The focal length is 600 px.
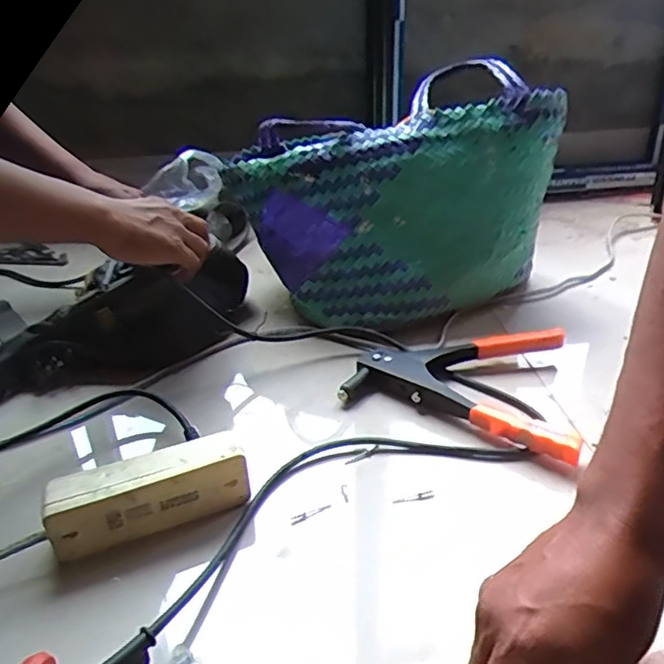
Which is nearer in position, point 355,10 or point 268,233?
point 268,233

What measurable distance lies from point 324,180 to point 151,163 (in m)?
0.645

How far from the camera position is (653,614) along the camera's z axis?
30.4 cm

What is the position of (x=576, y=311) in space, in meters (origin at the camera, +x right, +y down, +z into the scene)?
(0.329, -0.028, 0.809)

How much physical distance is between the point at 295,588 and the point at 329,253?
385mm

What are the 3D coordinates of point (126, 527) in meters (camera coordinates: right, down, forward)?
(-0.167, 0.159, 0.487)

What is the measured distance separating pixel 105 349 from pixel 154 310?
0.252 ft

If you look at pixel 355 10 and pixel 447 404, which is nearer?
pixel 447 404

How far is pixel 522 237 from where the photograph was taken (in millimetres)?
772

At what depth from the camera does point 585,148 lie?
1.202m

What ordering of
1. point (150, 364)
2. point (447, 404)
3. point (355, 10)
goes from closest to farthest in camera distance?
point (447, 404)
point (150, 364)
point (355, 10)

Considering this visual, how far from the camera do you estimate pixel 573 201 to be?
1178 millimetres

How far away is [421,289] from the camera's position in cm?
73.9

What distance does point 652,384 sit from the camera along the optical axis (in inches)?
12.49

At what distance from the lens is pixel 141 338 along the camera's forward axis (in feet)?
2.319

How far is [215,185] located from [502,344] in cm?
57.4

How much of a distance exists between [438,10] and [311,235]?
59.5 cm

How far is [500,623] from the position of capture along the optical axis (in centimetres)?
30.3

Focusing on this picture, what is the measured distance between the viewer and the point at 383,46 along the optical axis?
41.67 inches

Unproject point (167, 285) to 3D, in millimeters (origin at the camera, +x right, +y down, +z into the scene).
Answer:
(-184, -52, 670)

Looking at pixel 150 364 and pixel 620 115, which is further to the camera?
pixel 620 115

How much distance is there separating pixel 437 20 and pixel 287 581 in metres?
0.967

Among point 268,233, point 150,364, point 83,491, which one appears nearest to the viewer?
point 83,491
